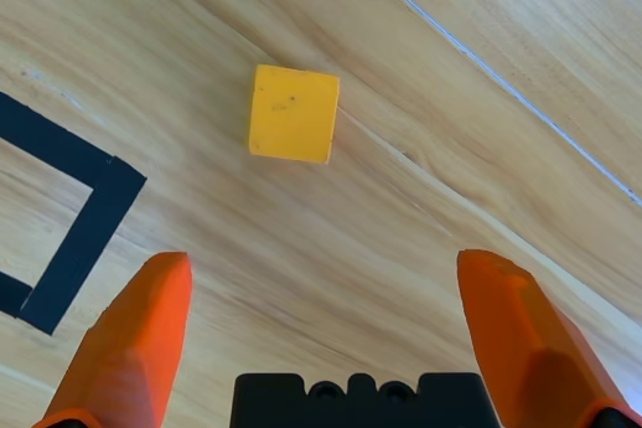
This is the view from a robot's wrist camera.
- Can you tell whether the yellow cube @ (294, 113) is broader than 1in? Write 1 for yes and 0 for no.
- 1
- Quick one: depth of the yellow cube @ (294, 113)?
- approximately 22.2cm
